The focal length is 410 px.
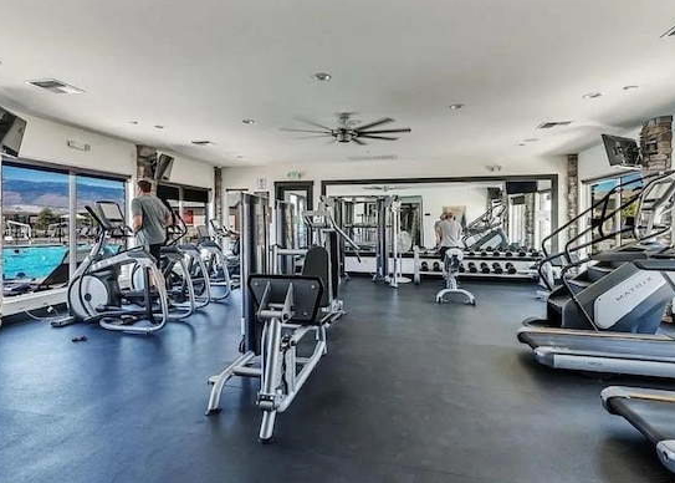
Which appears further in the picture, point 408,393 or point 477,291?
point 477,291

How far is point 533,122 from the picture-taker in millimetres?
5743

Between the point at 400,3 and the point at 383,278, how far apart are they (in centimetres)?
646

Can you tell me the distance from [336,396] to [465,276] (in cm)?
674

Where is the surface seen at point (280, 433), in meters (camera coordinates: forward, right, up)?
(2.47, -0.34, -1.15)

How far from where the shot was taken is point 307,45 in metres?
3.24

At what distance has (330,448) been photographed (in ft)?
7.61

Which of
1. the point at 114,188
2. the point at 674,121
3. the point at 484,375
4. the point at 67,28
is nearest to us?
the point at 67,28

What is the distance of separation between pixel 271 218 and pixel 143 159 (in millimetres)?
4171

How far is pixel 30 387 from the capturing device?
314cm

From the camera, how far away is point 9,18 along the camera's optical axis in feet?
9.01

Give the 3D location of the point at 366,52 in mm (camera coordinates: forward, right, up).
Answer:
(3388, 231, 1538)

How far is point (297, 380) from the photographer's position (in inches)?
119

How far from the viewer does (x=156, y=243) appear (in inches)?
214

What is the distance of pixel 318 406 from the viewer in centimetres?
286

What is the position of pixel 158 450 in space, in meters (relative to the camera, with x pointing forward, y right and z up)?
(2.30, -1.00, -1.16)

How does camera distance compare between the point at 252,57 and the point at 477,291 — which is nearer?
the point at 252,57

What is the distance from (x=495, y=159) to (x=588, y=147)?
1.70 metres

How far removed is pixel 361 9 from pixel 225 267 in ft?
16.9

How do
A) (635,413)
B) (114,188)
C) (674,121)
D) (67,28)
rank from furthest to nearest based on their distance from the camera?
(114,188)
(674,121)
(67,28)
(635,413)

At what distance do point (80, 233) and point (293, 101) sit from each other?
3979 millimetres

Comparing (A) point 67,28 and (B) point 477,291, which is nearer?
(A) point 67,28

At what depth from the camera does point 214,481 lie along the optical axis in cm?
203
